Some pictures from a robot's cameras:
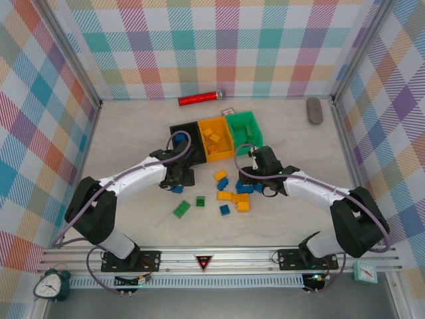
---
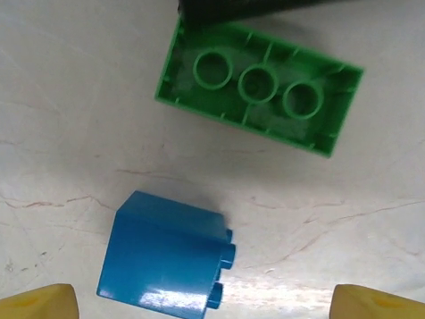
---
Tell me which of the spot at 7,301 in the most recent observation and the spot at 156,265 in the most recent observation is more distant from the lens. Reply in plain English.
It would be the spot at 156,265 in the most recent observation.
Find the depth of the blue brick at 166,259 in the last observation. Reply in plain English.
Its depth is about 11.6 cm.
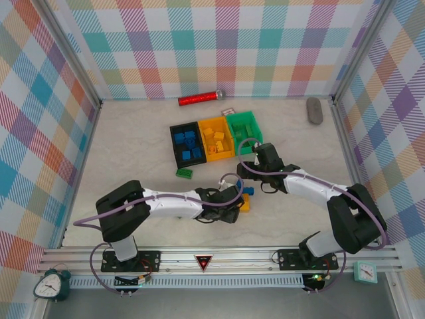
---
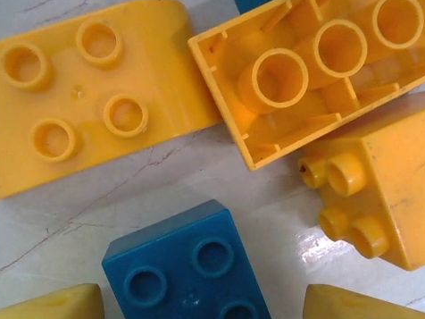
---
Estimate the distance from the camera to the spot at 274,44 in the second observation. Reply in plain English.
Approximately 11.8 cm.
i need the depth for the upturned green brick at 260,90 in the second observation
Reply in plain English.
I'd say 12.4 cm.
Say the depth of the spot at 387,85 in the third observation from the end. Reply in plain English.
It's roughly 14.1 cm from the lens.
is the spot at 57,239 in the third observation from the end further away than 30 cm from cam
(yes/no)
no
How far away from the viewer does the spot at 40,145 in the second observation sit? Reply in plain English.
Roughly 14.2 cm from the viewpoint.
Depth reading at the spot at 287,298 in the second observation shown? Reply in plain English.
Roughly 15.3 cm.
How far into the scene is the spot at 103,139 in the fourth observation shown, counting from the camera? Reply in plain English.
The camera is 7.6 cm from the spot at 103,139 in the fourth observation shown.
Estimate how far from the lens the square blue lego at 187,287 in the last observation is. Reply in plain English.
It's roughly 8.1 cm from the lens.
